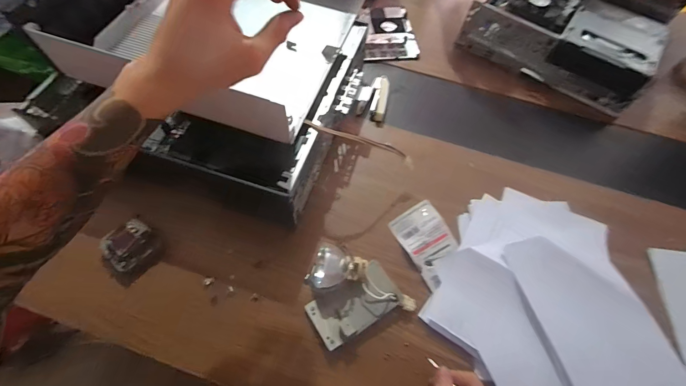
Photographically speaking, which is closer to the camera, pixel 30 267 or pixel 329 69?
pixel 30 267

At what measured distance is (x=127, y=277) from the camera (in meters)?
0.408

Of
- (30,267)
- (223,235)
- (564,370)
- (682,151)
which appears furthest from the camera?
(682,151)

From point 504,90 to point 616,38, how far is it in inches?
7.47

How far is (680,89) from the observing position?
669mm

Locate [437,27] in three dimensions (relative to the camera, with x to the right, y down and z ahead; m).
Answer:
(0.208, -0.363, 0.700)

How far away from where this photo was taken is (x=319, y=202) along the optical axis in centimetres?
46.9

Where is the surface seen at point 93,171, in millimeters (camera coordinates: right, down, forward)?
(-198, -17, 253)

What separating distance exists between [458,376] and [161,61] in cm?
38.8

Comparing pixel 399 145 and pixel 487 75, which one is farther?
pixel 487 75

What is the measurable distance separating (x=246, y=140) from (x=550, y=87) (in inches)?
22.32

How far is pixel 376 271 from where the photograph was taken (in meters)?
0.422

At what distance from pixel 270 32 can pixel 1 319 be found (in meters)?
0.321

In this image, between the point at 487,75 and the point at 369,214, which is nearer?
the point at 369,214

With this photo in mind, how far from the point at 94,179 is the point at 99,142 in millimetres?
38

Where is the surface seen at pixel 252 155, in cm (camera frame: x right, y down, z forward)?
(-12.9, -5.3, 45.7)

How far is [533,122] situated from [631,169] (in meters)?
0.336

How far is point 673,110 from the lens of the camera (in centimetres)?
67.0

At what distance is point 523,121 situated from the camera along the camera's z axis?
609 millimetres

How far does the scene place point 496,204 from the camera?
0.476 metres

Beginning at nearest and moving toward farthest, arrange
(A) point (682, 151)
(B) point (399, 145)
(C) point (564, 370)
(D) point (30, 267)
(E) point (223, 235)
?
(D) point (30, 267) < (C) point (564, 370) < (E) point (223, 235) < (B) point (399, 145) < (A) point (682, 151)

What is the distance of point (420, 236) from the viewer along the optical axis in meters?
0.443

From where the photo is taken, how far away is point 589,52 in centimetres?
54.4
